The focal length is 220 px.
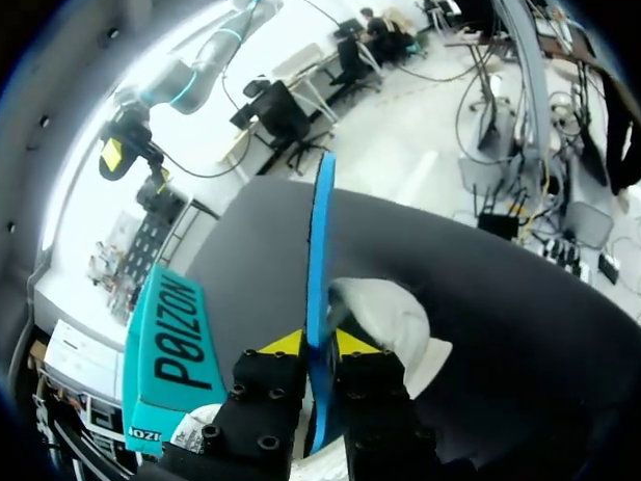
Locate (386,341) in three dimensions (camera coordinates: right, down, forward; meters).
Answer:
(0.037, 0.056, 0.109)

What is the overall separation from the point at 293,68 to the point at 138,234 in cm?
314.9

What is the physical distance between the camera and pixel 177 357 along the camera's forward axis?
0.900 feet

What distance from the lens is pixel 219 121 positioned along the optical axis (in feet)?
7.771

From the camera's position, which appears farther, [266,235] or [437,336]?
[266,235]

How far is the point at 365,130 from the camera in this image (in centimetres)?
204.0

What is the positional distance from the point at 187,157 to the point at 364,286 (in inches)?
117.83

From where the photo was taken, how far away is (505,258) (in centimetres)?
15.6

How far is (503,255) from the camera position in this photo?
0.523 feet

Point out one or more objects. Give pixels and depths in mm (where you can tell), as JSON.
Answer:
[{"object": "thin blue insole", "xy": [320, 254]}, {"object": "white shoe", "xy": [388, 320], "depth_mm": 115}]

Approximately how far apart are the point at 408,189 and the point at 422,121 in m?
0.857

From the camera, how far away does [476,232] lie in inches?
7.54

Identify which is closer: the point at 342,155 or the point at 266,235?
the point at 266,235

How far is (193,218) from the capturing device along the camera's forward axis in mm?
2610

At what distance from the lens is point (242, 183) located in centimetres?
286.6

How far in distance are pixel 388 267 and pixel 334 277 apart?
0.075 meters

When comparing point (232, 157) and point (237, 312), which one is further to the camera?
point (232, 157)

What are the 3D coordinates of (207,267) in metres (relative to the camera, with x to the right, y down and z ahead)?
(-0.347, 0.080, 0.606)
